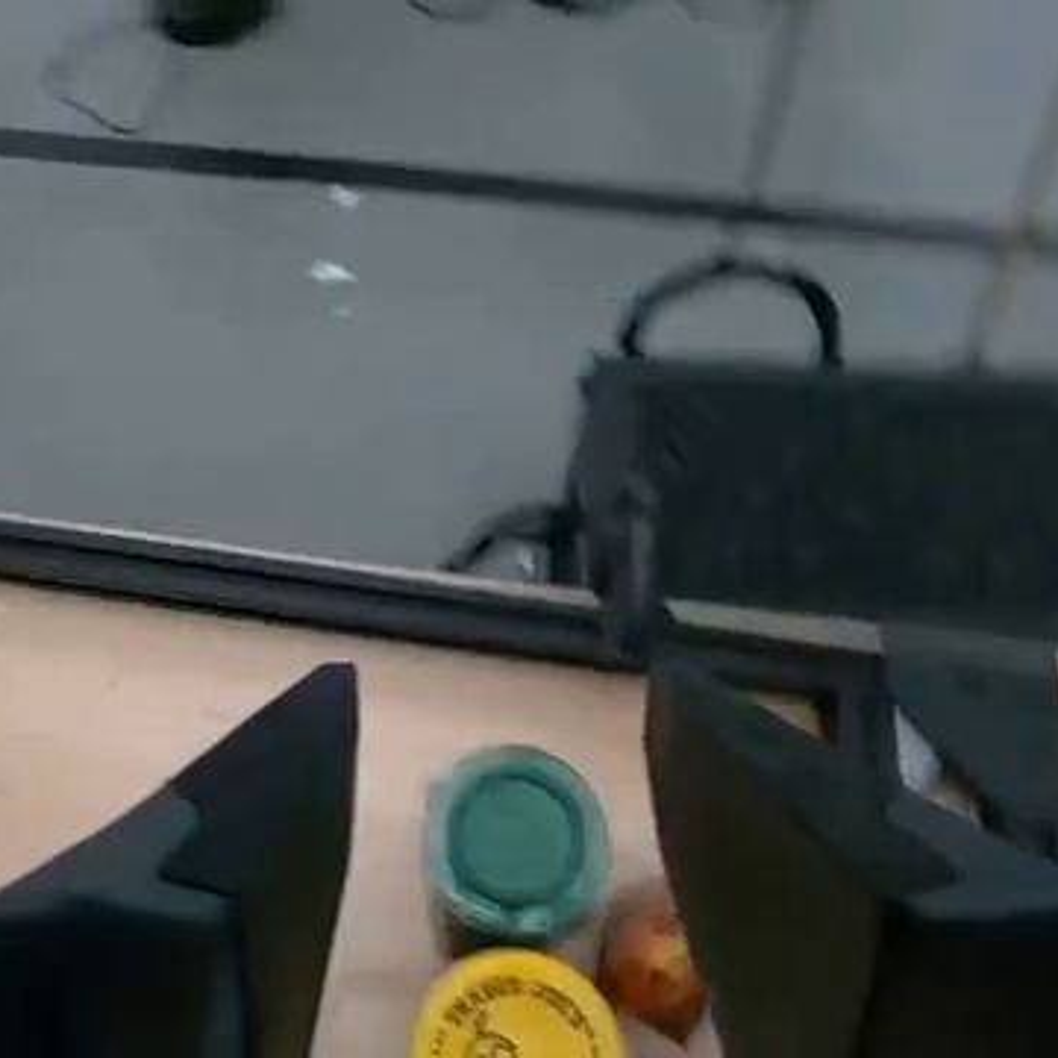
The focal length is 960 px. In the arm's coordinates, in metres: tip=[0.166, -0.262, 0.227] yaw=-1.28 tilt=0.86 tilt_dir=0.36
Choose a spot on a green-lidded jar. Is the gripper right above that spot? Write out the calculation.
Green-lidded jar: at (512, 818)
Where the gripper would land: (499, 882)
Gap right in the picture ≈ 0.004 m
Gap up in the picture ≈ 0.016 m
Picture right, in the arm's axes = (cos(yaw), sin(yaw)) = (cos(-1.28), sin(-1.28)) = (0.287, -0.958)
Picture up, in the arm's axes = (-sin(yaw), cos(yaw)) = (0.958, 0.287)
Move = gap right · picture right + gap up · picture up = 0.004 · (0.287, -0.958) + 0.016 · (0.958, 0.287) = (0.016, 0.001) m
Goal = tip + move = (0.166, -0.262) + (0.016, 0.001) = (0.182, -0.261) m
Length of the move = √(0.016² + 0.001²) = 0.016 m
Lined up (within 0.02 m)? 0.016 < 0.02, so yes
